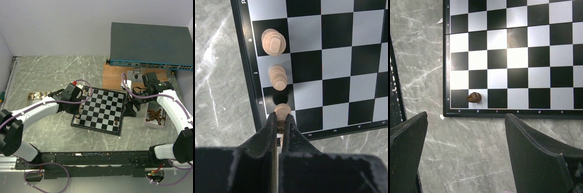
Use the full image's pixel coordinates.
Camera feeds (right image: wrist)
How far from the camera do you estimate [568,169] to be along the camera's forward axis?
0.171ft

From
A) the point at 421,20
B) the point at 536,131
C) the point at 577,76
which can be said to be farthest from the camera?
the point at 421,20

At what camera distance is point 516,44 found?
0.276 meters

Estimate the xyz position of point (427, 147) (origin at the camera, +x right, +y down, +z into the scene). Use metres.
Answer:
(-0.110, 0.095, 0.318)

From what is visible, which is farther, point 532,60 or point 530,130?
point 532,60

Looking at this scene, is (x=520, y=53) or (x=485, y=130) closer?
(x=520, y=53)

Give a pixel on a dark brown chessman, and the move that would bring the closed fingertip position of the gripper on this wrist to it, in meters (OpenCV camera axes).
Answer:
[474,97], offset (0.000, -0.017, 0.104)

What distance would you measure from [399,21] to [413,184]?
0.324 meters

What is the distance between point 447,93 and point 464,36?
99 mm

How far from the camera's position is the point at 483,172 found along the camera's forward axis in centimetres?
30.1

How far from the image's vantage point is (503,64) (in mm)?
279

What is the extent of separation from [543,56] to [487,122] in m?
0.137

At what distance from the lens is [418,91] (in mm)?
321

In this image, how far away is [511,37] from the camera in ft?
0.911

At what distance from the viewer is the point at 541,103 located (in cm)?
27.0

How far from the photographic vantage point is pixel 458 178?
307 mm

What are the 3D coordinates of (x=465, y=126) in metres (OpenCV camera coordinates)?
(-0.038, 0.052, 0.306)

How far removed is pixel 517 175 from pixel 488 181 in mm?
214
